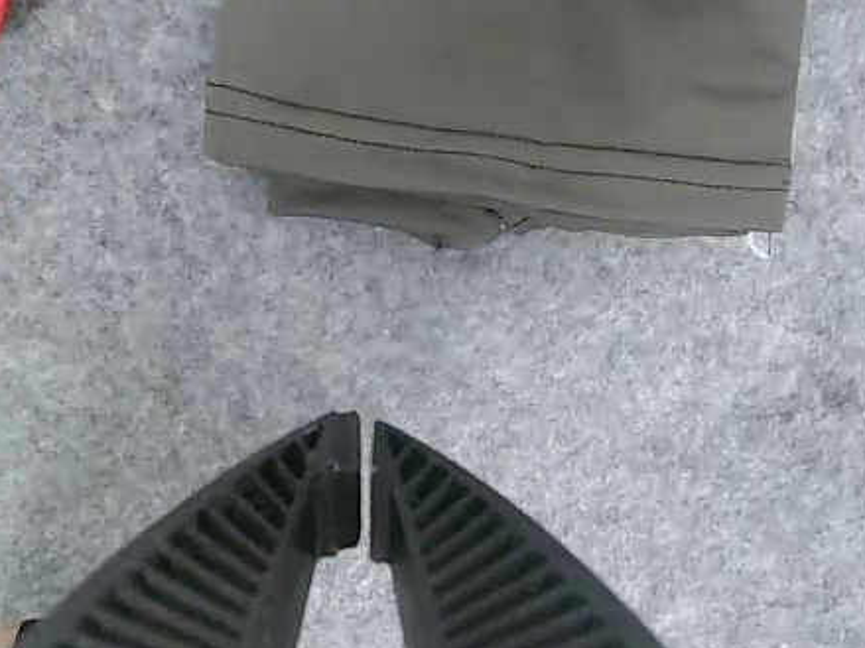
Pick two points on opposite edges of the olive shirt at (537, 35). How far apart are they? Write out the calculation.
Real size ≈ 15.1 cm
Endpoints: (215, 35), (800, 35)
Size in pixels = 800 - 215 = 585 px
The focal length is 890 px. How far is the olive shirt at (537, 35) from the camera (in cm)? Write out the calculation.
Depth = focal length × real size / size in pixels = 890 × 15.1 / 585 = 23.0 cm
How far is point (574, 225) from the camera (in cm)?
24.6
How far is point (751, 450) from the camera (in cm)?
29.7
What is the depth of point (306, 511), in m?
0.116
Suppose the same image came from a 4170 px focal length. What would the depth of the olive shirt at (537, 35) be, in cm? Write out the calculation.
Depth = focal length × real size / size in pixels = 4170 × 15.1 / 585 = 107.6 cm
